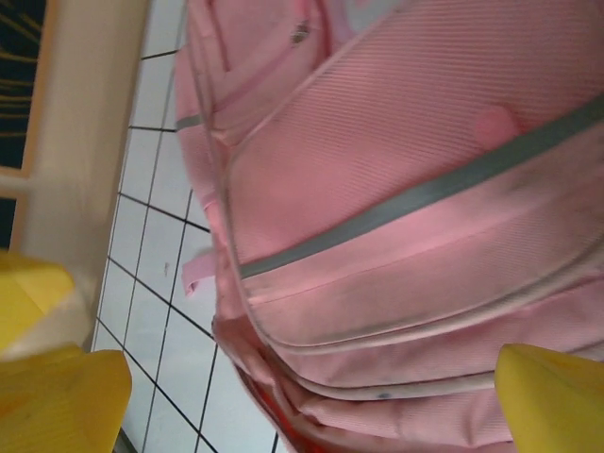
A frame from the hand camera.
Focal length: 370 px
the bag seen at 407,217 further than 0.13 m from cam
Yes.

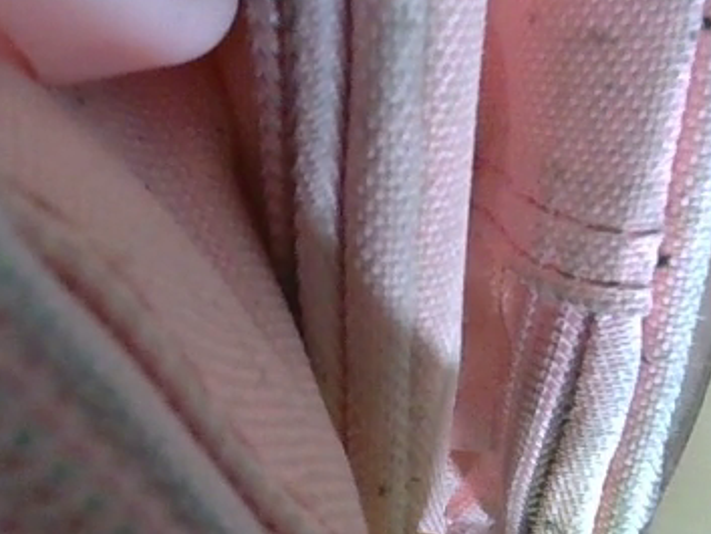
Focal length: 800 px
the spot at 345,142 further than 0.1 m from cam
No.

